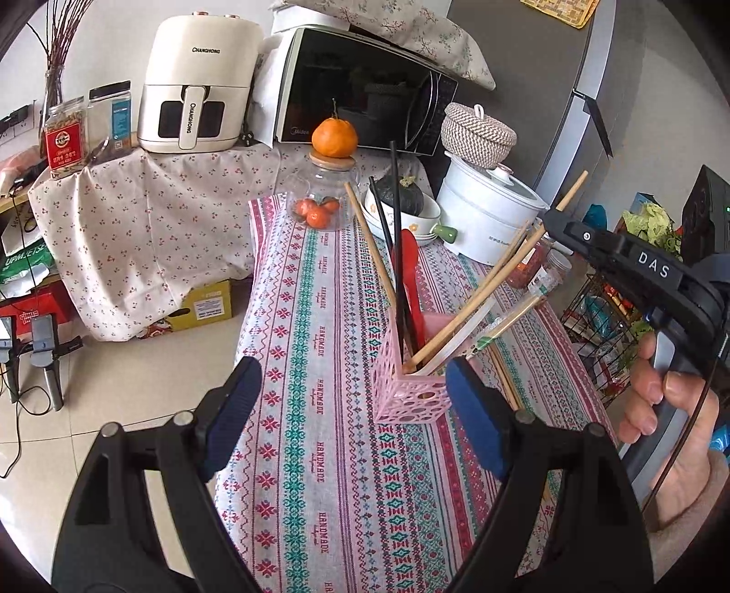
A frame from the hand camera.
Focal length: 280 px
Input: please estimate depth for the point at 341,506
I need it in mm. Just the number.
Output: 187
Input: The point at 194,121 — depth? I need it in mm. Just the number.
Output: 350
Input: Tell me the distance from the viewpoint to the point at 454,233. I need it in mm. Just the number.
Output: 476
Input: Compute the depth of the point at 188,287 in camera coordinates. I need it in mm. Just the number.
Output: 501
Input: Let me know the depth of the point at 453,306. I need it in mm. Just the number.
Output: 430
